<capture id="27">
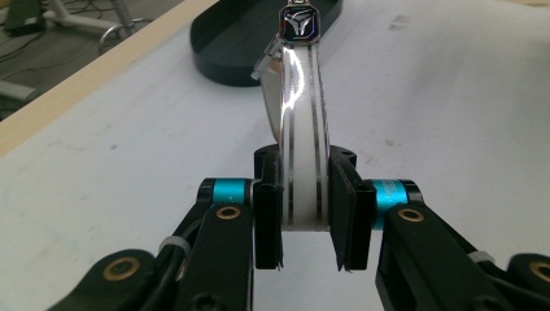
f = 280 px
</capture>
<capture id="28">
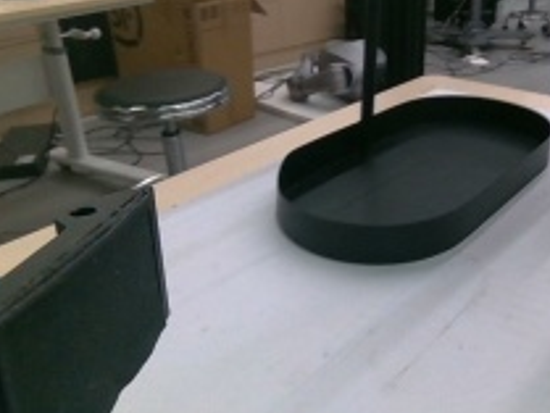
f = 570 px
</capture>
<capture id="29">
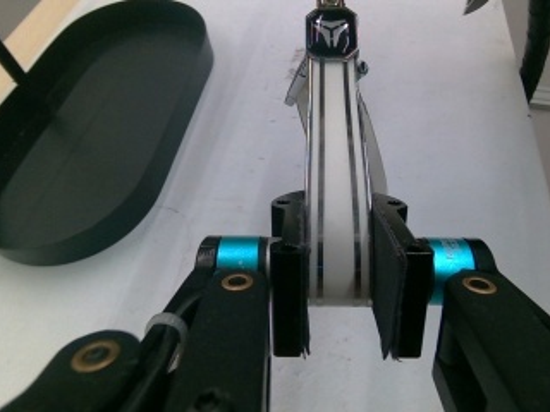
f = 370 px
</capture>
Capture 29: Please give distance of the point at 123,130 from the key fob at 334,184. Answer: 31.1 cm
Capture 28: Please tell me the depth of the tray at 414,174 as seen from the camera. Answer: 48.4 cm
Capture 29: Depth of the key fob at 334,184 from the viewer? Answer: 8.3 cm
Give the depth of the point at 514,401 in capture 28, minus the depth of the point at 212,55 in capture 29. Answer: -12.4 cm
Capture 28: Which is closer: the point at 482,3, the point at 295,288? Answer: The point at 295,288
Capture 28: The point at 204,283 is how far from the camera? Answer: 37.4 cm
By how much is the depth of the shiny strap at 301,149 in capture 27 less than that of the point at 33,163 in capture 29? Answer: 25.4 cm
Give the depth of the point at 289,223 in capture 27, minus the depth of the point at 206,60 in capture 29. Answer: -28.3 cm
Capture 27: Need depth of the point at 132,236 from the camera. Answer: 23.7 cm
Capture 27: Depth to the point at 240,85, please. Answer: 34.1 cm
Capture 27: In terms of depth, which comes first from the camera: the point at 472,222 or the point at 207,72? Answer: The point at 472,222
